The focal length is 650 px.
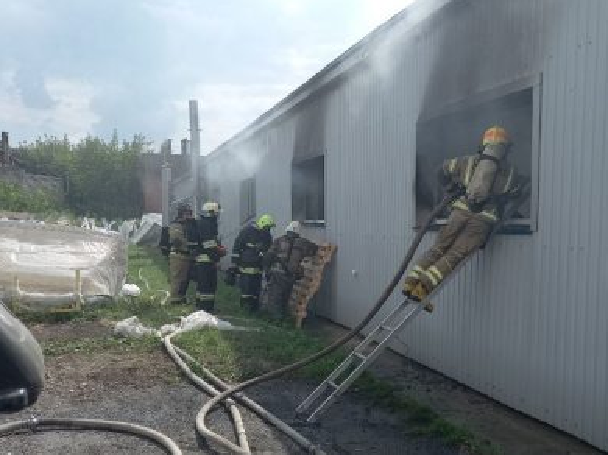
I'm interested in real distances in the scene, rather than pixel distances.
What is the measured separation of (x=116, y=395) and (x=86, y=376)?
2.51 ft

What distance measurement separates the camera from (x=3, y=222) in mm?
9872

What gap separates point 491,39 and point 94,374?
4.75 m

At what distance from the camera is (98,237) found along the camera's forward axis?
34.0 feet

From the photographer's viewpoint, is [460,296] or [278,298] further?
[278,298]

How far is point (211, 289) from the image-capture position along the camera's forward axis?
1009cm

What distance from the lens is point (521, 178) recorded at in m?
5.09

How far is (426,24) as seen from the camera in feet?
21.2

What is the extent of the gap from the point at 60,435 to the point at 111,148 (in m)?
45.0

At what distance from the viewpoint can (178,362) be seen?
6506mm

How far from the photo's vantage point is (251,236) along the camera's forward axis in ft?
34.0

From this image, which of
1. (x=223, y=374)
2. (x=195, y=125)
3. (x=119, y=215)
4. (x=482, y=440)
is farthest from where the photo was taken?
(x=119, y=215)

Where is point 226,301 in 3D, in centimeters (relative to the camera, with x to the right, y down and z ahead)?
(-136, 132, 1164)

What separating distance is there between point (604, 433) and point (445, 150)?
3.59 m

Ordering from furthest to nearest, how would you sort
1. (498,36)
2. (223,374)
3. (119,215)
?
(119,215), (223,374), (498,36)

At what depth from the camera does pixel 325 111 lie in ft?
31.9

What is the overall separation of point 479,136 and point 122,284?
21.0ft

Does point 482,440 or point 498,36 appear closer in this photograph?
point 482,440

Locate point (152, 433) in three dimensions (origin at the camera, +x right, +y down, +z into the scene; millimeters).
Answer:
(-1017, 1389, 4392)

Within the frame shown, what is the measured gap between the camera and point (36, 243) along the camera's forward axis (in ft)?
32.3

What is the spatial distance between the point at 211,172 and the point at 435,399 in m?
16.2

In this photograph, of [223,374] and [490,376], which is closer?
[490,376]

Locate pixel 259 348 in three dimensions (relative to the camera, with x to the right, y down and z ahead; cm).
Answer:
(-49, 136, 729)
